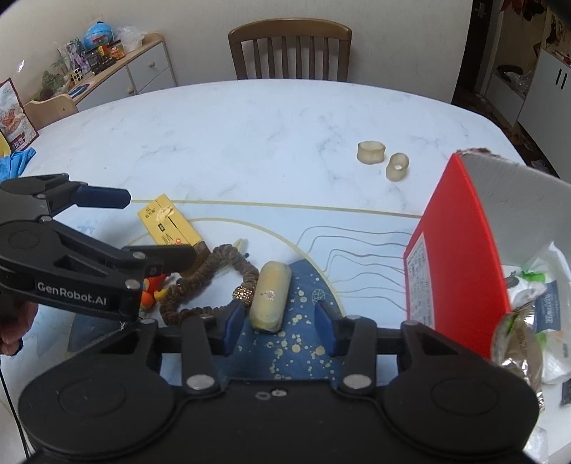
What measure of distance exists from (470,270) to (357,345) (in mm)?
71

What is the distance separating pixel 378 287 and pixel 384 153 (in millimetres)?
158

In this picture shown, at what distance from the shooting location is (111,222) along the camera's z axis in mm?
254

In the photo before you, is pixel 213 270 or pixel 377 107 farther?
pixel 377 107

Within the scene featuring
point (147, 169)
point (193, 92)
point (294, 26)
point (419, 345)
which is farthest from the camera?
point (294, 26)

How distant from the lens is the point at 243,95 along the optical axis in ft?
1.257

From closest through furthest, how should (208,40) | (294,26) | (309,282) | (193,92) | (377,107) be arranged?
1. (309,282)
2. (377,107)
3. (193,92)
4. (294,26)
5. (208,40)

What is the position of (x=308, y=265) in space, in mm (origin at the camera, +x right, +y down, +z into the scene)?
(23, 17, 211)

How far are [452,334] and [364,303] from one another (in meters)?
0.086

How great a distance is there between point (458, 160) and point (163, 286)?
0.225 m

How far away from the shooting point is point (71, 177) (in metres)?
0.320

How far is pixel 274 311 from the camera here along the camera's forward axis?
0.574 feet

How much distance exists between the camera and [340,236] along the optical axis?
0.223 metres

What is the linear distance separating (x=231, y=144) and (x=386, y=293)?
0.800ft

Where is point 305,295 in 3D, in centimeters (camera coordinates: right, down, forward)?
(2.0, 3.9, 19.6)

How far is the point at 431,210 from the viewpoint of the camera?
0.149 m

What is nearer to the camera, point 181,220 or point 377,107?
point 181,220

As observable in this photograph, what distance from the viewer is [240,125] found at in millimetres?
331

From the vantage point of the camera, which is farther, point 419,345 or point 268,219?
point 268,219

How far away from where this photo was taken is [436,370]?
0.055 meters

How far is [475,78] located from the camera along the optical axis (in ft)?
6.017

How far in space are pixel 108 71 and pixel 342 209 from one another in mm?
905

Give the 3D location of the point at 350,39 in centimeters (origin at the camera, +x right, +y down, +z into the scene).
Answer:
(25.5, -73.3, 72.2)
